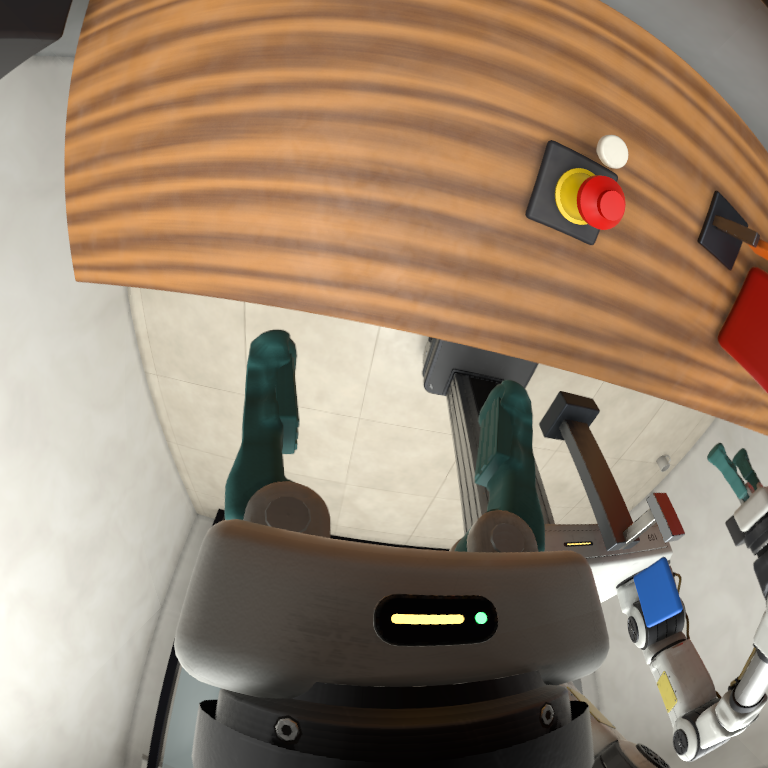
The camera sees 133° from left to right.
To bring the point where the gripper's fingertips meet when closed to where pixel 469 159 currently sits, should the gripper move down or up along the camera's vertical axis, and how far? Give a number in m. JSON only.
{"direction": "up", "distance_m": 0.283}

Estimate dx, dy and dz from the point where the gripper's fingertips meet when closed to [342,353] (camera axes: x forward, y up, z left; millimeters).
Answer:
(1331, 133, 188)

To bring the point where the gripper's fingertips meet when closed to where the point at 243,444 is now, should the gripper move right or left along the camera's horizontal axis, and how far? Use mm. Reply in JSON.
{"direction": "left", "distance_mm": 38}

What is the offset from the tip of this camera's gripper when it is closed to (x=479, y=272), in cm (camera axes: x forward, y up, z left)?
(31.5, 15.6, -13.2)

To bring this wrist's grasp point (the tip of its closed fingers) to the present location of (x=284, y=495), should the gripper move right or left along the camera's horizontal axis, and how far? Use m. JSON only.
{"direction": "left", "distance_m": 0.025}

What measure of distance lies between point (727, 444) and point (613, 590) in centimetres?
223.0

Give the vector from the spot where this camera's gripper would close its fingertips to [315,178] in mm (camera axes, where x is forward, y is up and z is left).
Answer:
(245, 266, 94)

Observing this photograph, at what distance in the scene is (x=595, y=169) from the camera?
1.025 feet

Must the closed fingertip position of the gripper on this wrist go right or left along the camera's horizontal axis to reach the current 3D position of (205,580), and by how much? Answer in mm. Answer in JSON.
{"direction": "left", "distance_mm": 28}

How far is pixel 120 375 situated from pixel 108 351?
17.7 cm

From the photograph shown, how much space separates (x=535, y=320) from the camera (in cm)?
47.6

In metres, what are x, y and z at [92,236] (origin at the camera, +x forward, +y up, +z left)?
(0.393, 0.270, 0.535)

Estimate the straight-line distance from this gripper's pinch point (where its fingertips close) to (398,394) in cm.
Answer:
145.9

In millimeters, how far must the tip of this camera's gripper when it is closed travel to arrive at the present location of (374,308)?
376

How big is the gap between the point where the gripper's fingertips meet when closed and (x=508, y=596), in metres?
0.090

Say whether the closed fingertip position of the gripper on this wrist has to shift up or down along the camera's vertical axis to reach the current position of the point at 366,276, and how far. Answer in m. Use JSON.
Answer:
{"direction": "up", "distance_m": 0.150}

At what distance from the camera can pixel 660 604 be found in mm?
239

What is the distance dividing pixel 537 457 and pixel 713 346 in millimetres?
1483

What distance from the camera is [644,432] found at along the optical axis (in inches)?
66.38

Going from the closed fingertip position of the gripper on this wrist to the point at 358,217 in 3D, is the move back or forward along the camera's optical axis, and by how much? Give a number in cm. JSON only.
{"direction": "forward", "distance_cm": 27.7}
